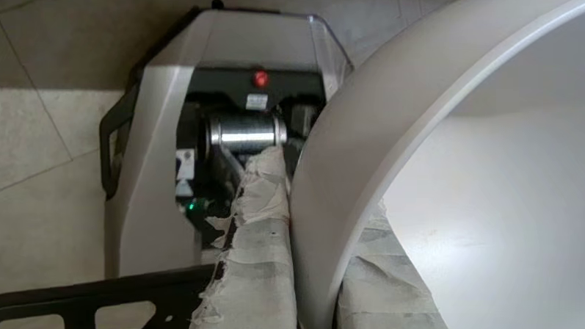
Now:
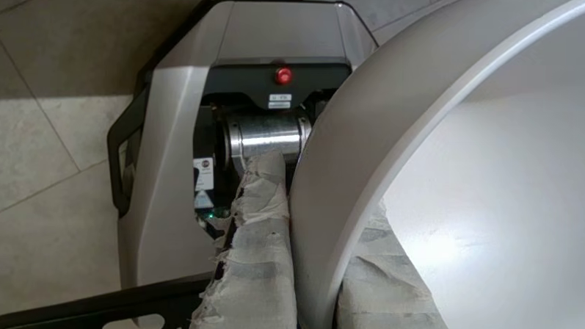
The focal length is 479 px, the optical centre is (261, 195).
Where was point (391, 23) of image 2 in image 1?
[365, 39]
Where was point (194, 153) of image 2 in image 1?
[177, 145]
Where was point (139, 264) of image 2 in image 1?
[122, 247]
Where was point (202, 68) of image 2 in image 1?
[188, 68]
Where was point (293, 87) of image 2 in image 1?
[269, 90]
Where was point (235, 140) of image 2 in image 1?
[215, 135]
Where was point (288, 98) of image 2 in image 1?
[264, 99]
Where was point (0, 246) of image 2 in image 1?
out of view
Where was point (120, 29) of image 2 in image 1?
[116, 31]
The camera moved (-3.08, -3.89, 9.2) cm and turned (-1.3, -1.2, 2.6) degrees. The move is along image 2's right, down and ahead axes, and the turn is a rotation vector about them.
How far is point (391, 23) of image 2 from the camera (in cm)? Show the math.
Match in image 1: (365, 39)
Lens distortion: small
With the camera's turn undone = (365, 39) rotated by (1.3, 1.2, -2.6) degrees = (369, 21)
Shift in x = 369 − 391 = -22 px
Pixels from centre = 369 − 261 = 108 px
Depth = (focal length × move right − pixels from centre × move ahead) / shift = (479 × (-3.08) − 108 × 9.2) / (-22) = (-1475.32 − 993.6) / (-22) = -2468.92 / (-22) = 112.2 cm
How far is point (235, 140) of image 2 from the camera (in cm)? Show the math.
Match in image 1: (215, 135)
Lens distortion: small
With the camera's turn undone = (215, 135) rotated by (1.3, 1.2, -2.6) degrees = (222, 126)
Shift in y = 126 − 140 = -14 px
Pixels from centre = 126 − 195 = -69 px
Depth = (focal length × move down − pixels from centre × move ahead) / shift = (479 × (-3.89) − (-69) × 9.2) / (-14) = (-1863.31 − (-634.8)) / (-14) = -1228.51 / (-14) = 87.8 cm
